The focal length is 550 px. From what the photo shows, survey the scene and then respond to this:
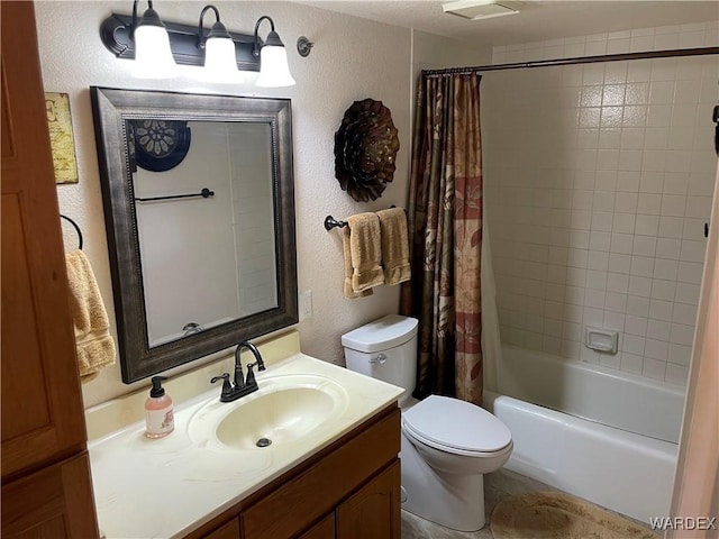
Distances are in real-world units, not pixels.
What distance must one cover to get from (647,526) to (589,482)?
27 cm

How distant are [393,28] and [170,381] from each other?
5.68 ft

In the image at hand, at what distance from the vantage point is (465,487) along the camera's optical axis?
2279 millimetres

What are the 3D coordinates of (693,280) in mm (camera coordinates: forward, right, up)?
(2771, 1670, -53)

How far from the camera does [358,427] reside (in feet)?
5.76

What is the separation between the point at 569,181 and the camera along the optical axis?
3.07 m

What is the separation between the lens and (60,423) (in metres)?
0.99

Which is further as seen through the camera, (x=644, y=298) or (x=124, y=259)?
(x=644, y=298)

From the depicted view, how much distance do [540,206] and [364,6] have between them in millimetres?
1664

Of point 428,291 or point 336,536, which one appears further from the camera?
point 428,291

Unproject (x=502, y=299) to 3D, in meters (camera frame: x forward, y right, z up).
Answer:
(3.48, 0.90, -0.19)

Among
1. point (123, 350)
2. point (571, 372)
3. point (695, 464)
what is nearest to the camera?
point (695, 464)

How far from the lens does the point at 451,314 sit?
9.00 feet

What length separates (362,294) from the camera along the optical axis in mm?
2396

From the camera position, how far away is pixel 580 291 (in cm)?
315

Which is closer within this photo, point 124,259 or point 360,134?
point 124,259

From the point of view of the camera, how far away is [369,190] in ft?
7.93

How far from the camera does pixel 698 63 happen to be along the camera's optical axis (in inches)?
103

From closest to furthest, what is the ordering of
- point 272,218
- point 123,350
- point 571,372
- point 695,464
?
1. point 695,464
2. point 123,350
3. point 272,218
4. point 571,372

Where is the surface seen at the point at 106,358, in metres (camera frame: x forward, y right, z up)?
(1.52, -0.69, -0.24)

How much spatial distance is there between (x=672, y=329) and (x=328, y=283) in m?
1.86

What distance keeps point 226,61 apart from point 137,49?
257 mm

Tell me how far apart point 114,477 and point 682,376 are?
108 inches
